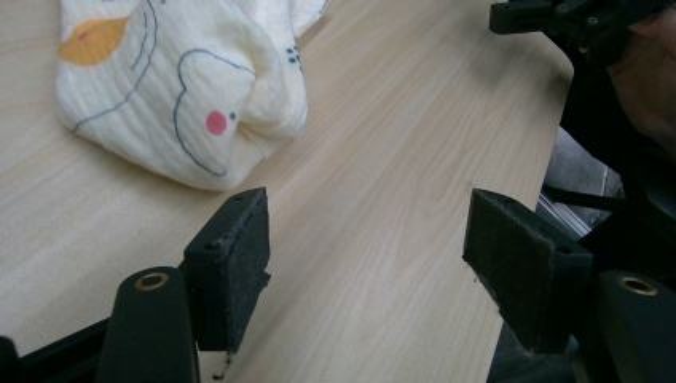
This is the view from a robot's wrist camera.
As the crow flies, the cloth near (184,88) to the spot at pixel (298,296) is 3.8 inches.
Seen from the camera, the cloth near (184,88) lies at a depth of 5.0 inches.
The direct distance between the spot at pixel (85,222) and the spot at pixel (536,158) works out to 11.9 inches.
Seen from the camera, the spot at pixel (113,101) lies at a depth of 5.1 inches.
The camera sees the spot at pixel (536,158) at a depth of 11.1 inches.
In this photo, of the spot at pixel (298,296) and the spot at pixel (393,203), the more distant one is the spot at pixel (393,203).
